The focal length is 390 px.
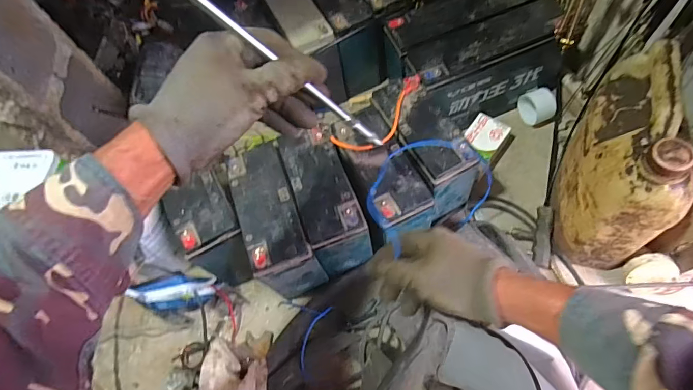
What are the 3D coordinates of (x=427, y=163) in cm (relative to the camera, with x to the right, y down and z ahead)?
(11.0, -4.2, 52.3)

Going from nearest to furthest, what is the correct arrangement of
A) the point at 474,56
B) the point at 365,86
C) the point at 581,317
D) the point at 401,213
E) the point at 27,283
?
the point at 27,283, the point at 581,317, the point at 401,213, the point at 474,56, the point at 365,86

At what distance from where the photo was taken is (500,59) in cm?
59.4

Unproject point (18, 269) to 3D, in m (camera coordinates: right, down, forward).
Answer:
(-0.185, 0.042, 0.239)

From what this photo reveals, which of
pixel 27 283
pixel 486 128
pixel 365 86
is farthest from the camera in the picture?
pixel 365 86

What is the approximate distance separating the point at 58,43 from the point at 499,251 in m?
0.73

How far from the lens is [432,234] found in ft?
1.28

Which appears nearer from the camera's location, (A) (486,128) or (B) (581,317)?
(B) (581,317)

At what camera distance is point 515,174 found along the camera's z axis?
0.67 meters

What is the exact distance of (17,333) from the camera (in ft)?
0.75

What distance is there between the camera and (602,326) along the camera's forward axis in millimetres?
260

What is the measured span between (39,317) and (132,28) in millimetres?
768

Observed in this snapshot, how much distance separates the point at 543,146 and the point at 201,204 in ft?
1.87

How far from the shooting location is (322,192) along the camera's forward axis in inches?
20.40

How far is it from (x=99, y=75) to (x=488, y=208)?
70.6cm

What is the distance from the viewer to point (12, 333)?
0.750ft

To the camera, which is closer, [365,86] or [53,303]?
[53,303]

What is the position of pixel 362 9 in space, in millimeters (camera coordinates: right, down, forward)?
(29, -314, 669)

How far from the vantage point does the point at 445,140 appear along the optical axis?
20.74 inches

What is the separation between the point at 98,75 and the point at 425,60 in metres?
0.56

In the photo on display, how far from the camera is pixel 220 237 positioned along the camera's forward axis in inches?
20.39

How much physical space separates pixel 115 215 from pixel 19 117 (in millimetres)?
404

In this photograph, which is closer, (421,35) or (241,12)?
(421,35)
